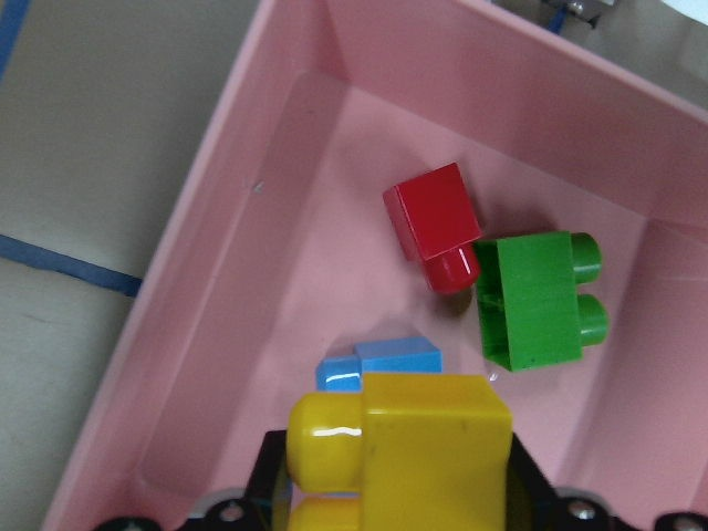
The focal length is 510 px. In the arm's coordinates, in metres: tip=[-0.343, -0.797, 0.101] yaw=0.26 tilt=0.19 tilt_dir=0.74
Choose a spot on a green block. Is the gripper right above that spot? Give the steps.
Green block: pixel (537, 300)
Where the gripper would land: (396, 451)
Offset right in the picture ≈ 0.085 m
Offset up in the picture ≈ 0.039 m
Picture right, in the arm's axes = (cos(yaw), sin(yaw)) = (cos(0.26), sin(0.26)) = (0.966, 0.257)
Picture up, in the arm's axes = (-sin(yaw), cos(yaw)) = (-0.257, 0.966)
Move = offset right * picture right + offset up * picture up = 0.085 * (0.966, 0.257) + 0.039 * (-0.257, 0.966) = (0.072, 0.060) m
Goal = tip + move = (-0.343, -0.797) + (0.072, 0.060) = (-0.271, -0.737) m
Distance to move = sqrt(0.072^2 + 0.060^2) = 0.094 m
Lined up (within 0.02 m)? 0.094 >= 0.02, so no
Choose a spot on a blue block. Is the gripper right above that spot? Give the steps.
Blue block: pixel (382, 363)
Where the gripper would land: (396, 451)
Offset right in the picture ≈ 0.011 m (measured parallel to the ground, though from here the point appears left of the landing spot)
Offset up in the picture ≈ 0.011 m
Picture right, in the arm's axes = (cos(yaw), sin(yaw)) = (cos(0.26), sin(0.26)) = (0.966, 0.257)
Picture up, in the arm's axes = (-sin(yaw), cos(yaw)) = (-0.257, 0.966)
Move = offset right * picture right + offset up * picture up = 0.011 * (0.966, 0.257) + 0.011 * (-0.257, 0.966) = (0.008, 0.013) m
Goal = tip + move = (-0.343, -0.797) + (0.008, 0.013) = (-0.335, -0.784) m
Distance to move = sqrt(0.008^2 + 0.013^2) = 0.015 m
Lined up (within 0.02 m)? 0.015 < 0.02, so yes
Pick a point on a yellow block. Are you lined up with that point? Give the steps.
Yellow block: pixel (404, 448)
Where the gripper would land: (396, 451)
Offset right in the picture ≈ -0.006 m
Offset up in the picture ≈ 0.014 m
Picture right, in the arm's axes = (cos(yaw), sin(yaw)) = (cos(0.26), sin(0.26)) = (0.966, 0.257)
Picture up, in the arm's axes = (-sin(yaw), cos(yaw)) = (-0.257, 0.966)
Move = offset right * picture right + offset up * picture up = -0.006 * (0.966, 0.257) + 0.014 * (-0.257, 0.966) = (-0.009, 0.012) m
Goal = tip + move = (-0.343, -0.797) + (-0.009, 0.012) = (-0.352, -0.785) m
Distance to move = sqrt((-0.009)^2 + 0.012^2) = 0.015 m
Lined up (within 0.02 m)? 0.015 < 0.02, so yes
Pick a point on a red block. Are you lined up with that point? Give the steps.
Red block: pixel (434, 221)
Where the gripper would land: (396, 451)
Offset right in the picture ≈ 0.037 m
Offset up in the picture ≈ 0.076 m
Picture right, in the arm's axes = (cos(yaw), sin(yaw)) = (cos(0.26), sin(0.26)) = (0.966, 0.257)
Picture up, in the arm's axes = (-sin(yaw), cos(yaw)) = (-0.257, 0.966)
Move = offset right * picture right + offset up * picture up = 0.037 * (0.966, 0.257) + 0.076 * (-0.257, 0.966) = (0.016, 0.083) m
Goal = tip + move = (-0.343, -0.797) + (0.016, 0.083) = (-0.327, -0.714) m
Distance to move = sqrt(0.016^2 + 0.083^2) = 0.085 m
Lined up (within 0.02 m)? 0.085 >= 0.02, so no
